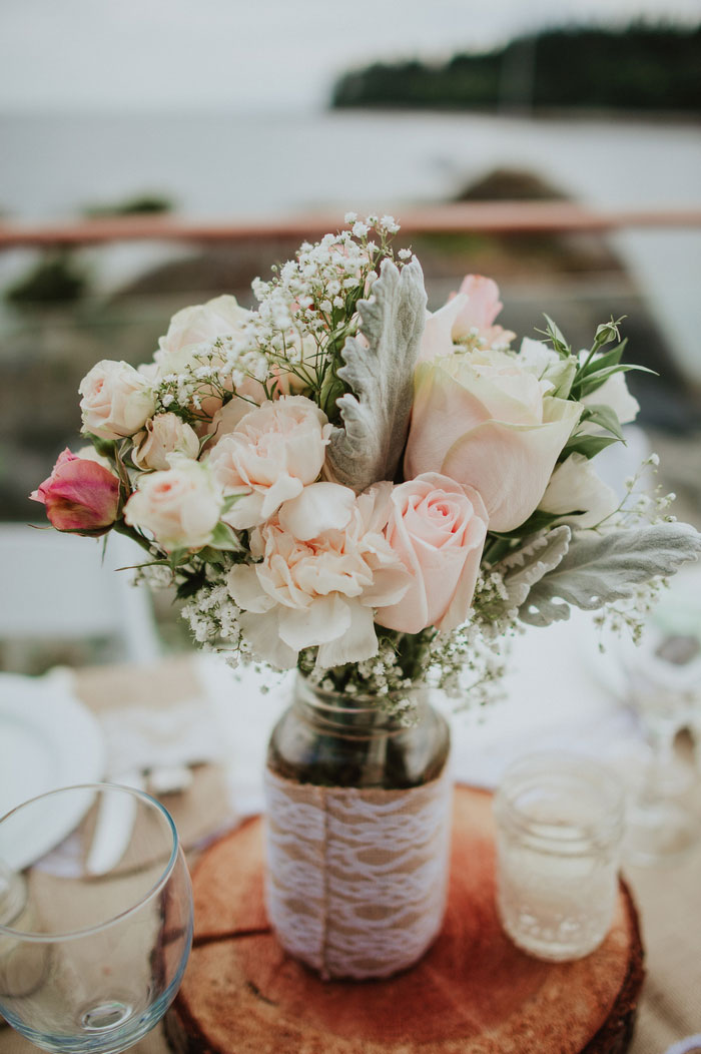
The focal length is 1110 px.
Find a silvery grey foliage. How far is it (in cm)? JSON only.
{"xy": [380, 380], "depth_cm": 40.4}
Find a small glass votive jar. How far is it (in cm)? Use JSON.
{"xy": [558, 854], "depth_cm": 51.0}
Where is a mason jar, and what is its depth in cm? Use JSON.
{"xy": [357, 831], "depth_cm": 48.4}
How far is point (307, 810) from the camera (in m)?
0.487
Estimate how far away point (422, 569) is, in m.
0.391
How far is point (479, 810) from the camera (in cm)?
62.6
